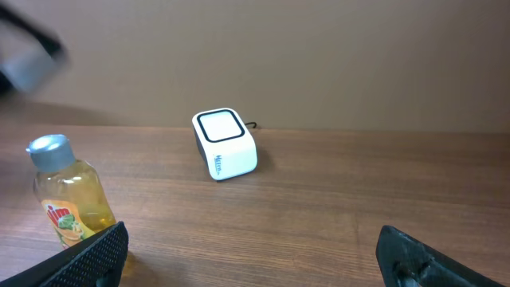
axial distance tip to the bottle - 5.1 in
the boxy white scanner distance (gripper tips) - 13.8 in
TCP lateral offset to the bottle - 6.9 in to the left
